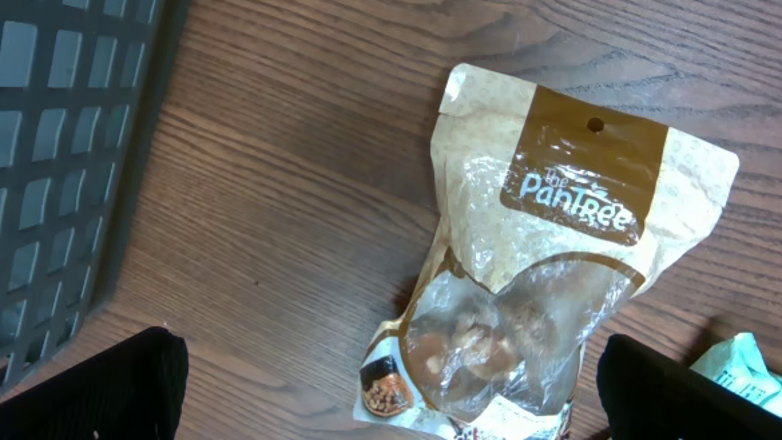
(1) How far apart are the fingertips and the mint-green packet? Answer in mm. A rough figure will do. Reply in plain English.
Solution: The gap is 228mm.
